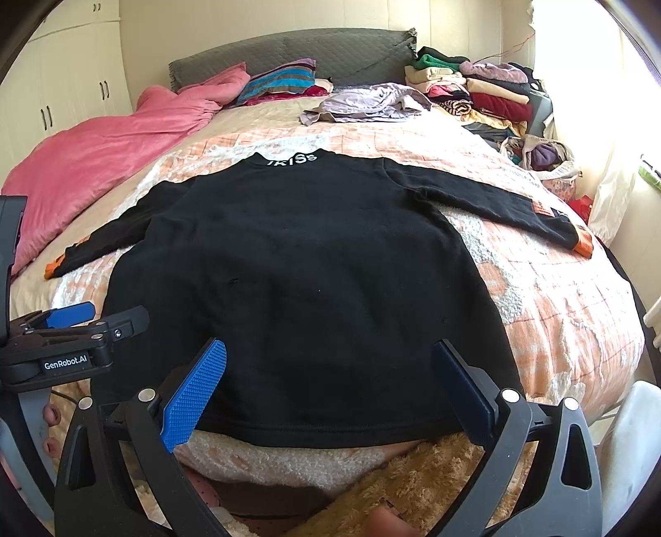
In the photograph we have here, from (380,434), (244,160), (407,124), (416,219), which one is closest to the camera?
(380,434)

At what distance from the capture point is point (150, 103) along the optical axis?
0.978 m

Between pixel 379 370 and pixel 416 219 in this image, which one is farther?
pixel 416 219

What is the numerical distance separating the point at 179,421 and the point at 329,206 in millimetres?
294

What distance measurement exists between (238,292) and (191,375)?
5.43 inches

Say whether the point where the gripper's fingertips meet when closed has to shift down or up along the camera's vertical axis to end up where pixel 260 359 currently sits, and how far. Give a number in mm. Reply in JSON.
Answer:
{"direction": "down", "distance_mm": 32}

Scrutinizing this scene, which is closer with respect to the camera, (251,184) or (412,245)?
(412,245)

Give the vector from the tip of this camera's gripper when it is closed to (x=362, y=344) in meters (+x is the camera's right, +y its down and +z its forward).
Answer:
(0.025, 0.020, 0.061)

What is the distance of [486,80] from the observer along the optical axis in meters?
1.118

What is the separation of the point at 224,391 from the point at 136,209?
40.3cm

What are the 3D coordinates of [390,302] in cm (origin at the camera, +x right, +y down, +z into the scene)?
(5.3, 2.7, 21.3)

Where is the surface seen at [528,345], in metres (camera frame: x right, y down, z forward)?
(0.182, 0.067, 0.171)

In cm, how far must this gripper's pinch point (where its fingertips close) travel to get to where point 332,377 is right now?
6.3

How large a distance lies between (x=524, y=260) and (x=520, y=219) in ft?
0.270

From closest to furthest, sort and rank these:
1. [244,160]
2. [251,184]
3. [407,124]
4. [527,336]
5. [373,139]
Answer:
[527,336] → [251,184] → [244,160] → [373,139] → [407,124]

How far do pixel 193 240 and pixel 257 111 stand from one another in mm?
1211

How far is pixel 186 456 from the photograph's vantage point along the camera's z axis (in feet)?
0.536

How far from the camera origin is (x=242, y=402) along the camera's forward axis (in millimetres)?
164

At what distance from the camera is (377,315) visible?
20.6 cm

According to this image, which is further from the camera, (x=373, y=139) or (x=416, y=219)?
(x=373, y=139)

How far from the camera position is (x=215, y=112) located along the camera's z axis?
1.335 metres

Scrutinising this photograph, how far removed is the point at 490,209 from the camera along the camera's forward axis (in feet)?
0.961

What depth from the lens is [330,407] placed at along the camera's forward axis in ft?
0.540

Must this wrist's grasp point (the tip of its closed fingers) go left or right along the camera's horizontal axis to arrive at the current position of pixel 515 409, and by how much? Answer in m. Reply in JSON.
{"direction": "right", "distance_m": 0.057}

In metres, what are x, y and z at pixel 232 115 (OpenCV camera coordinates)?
(-0.540, -0.877, 1.164)

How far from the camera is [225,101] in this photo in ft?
4.518

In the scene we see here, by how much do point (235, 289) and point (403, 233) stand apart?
179 mm
